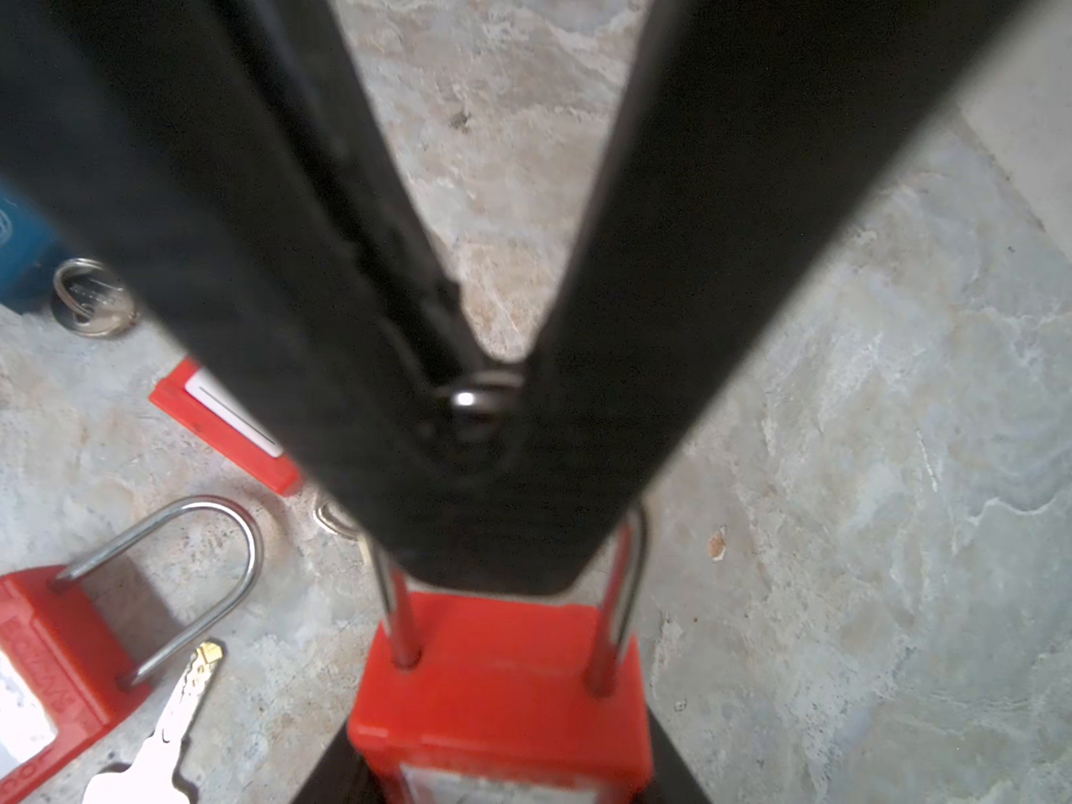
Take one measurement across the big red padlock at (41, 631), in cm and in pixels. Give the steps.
Actual size ~ 3.8 cm
Edge pixels: (5, 576), (107, 731)
Size in the image = sqrt((107 - 5)**2 + (731 - 576)**2) = 186 px
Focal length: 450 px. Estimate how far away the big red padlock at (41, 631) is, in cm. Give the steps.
Depth = focal length * actual size / size in the image = 450 * 3.8 / 186 = 9.2 cm
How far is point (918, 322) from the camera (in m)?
0.225
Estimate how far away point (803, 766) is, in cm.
16.8
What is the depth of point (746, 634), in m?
0.169
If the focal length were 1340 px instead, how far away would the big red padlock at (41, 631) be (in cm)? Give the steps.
Depth = focal length * actual size / size in the image = 1340 * 3.8 / 186 = 27.4 cm
